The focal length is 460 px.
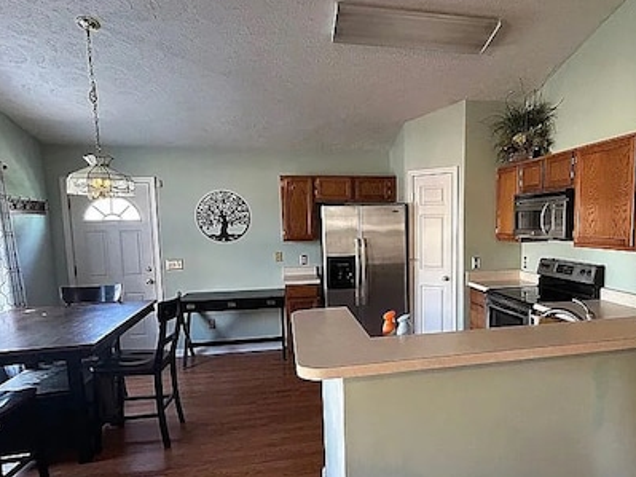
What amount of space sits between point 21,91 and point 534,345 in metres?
4.35

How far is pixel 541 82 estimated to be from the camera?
12.7 ft

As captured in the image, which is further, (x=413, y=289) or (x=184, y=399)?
(x=413, y=289)

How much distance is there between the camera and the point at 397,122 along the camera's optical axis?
189 inches

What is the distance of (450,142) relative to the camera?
14.3 ft

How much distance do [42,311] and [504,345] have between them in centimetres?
361

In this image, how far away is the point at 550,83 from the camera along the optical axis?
3809 mm

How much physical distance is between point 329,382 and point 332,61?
251 cm

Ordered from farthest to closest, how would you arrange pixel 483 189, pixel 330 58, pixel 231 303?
pixel 231 303 > pixel 483 189 > pixel 330 58

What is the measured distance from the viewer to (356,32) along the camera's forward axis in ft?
10.1

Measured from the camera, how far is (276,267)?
5660 millimetres

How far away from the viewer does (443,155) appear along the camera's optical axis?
14.6ft

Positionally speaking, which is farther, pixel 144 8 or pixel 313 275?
pixel 313 275

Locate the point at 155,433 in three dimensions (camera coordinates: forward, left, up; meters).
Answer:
(3.49, 1.17, -1.43)

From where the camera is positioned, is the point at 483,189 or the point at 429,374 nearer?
the point at 429,374

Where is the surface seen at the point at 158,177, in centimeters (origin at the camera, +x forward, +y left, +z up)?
(550, 173, 65)

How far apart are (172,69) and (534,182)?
9.67 ft

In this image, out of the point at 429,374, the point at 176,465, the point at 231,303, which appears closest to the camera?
the point at 429,374

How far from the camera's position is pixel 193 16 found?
10.1ft

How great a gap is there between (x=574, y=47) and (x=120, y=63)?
11.1ft

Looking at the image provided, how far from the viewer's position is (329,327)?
6.66ft

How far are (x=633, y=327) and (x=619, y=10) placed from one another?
7.82 feet

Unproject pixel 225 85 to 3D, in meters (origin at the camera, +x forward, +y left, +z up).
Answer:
(3.98, 0.72, 1.23)
